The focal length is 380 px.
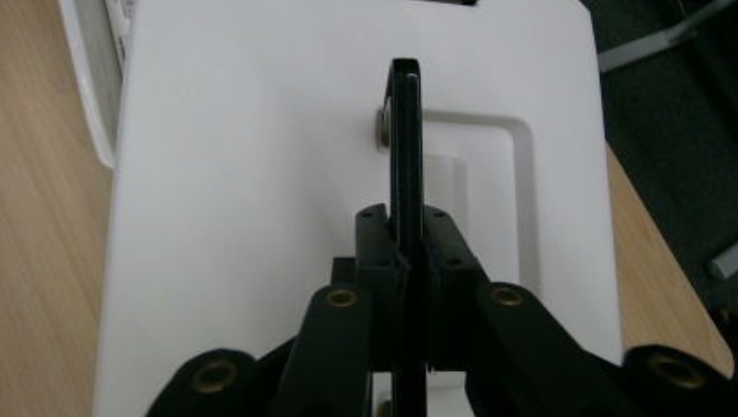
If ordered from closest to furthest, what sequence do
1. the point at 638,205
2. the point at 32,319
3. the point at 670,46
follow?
the point at 32,319 < the point at 638,205 < the point at 670,46

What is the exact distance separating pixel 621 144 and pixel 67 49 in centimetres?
142.6

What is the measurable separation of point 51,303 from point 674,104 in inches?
67.64

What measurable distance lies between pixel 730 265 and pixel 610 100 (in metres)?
0.637

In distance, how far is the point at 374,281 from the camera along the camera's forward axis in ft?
0.250

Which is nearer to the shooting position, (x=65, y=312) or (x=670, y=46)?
(x=65, y=312)

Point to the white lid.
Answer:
[260,174]

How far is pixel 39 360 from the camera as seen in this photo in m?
0.274

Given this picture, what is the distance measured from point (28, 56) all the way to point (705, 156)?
5.722ft

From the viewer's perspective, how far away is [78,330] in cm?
28.2

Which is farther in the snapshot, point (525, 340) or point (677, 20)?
point (677, 20)

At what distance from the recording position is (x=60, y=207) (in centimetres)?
29.6

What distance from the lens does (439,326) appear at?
76mm

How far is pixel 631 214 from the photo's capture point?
41.1cm

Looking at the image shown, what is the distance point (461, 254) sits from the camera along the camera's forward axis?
80 mm

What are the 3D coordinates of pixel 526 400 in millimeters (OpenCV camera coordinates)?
(21, 26, 52)

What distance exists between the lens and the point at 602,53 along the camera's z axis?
1262 mm

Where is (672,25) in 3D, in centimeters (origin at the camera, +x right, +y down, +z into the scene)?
(111.3, -67.3, 139.4)
